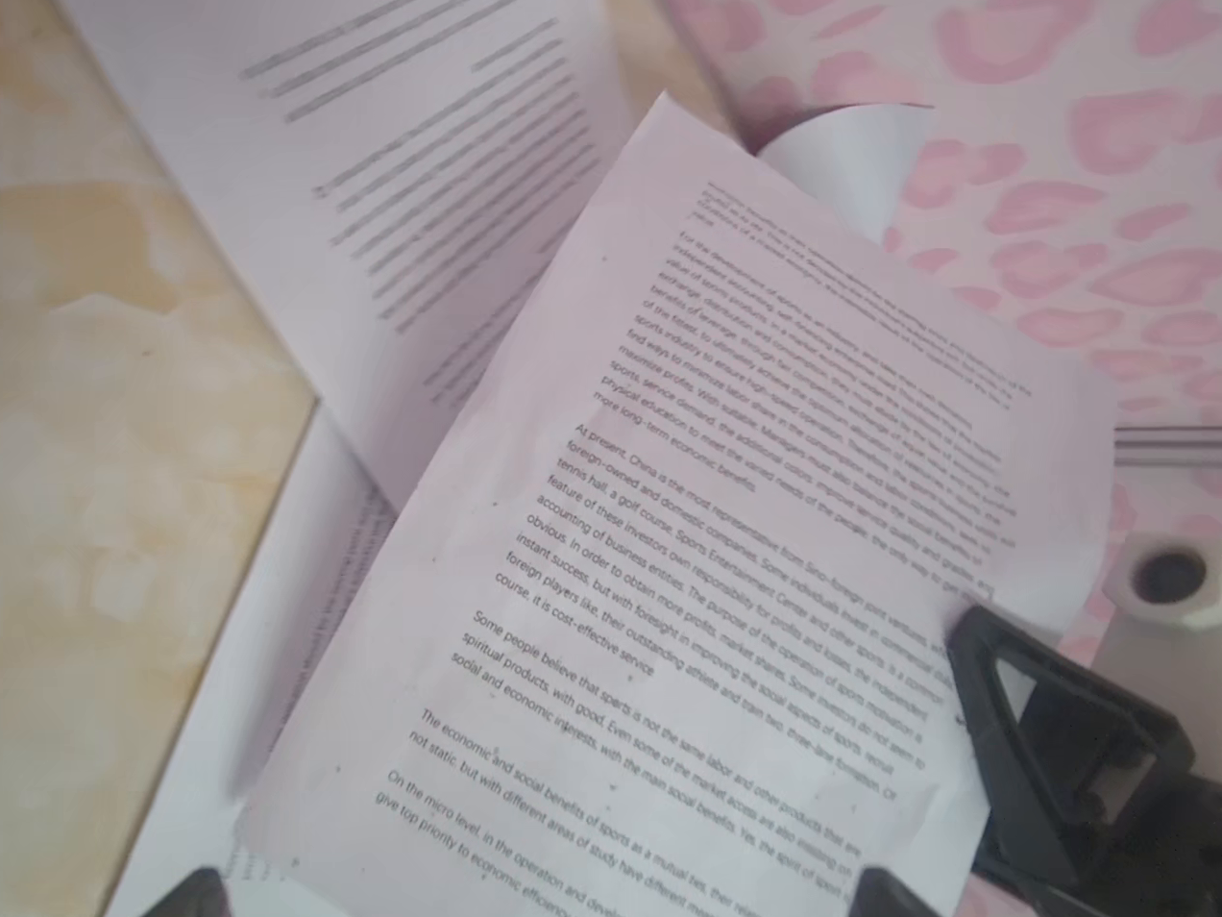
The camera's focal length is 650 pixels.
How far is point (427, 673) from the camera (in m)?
0.191
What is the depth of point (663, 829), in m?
0.197
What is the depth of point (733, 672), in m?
0.206
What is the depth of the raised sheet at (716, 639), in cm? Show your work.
Real size ≈ 21.3 cm
Edge pixels: (429, 463), (984, 803)
Size in the image = sqrt((984 - 429)^2 + (803 - 463)^2) = 651 px
Depth = focal length * real size / size in the image = 650 * 21.3 / 651 = 21.3 cm
